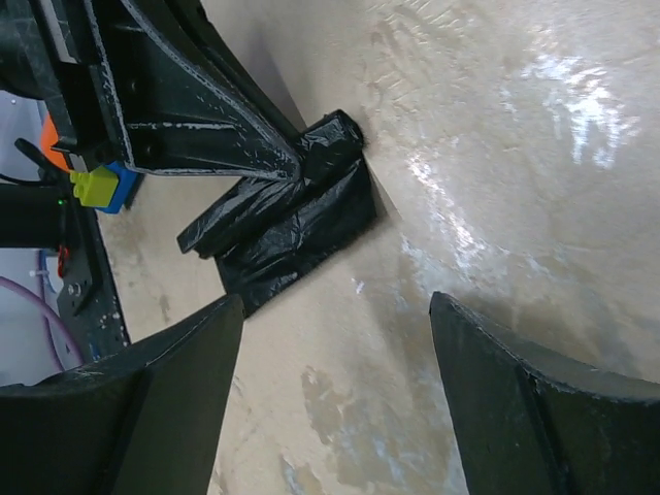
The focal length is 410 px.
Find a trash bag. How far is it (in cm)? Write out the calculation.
Pixel: (269, 232)
Endpoints: (263, 180), (324, 260)
Size in pixels = √((324 − 263)² + (260 − 180)²) = 101 px
Real size ≈ 5.0 cm
Distance = focal length × real size ÷ size in pixels = 410 × 5.0 ÷ 101 = 20.3 cm
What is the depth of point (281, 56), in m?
0.222
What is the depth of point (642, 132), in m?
0.119
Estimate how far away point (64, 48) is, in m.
0.152
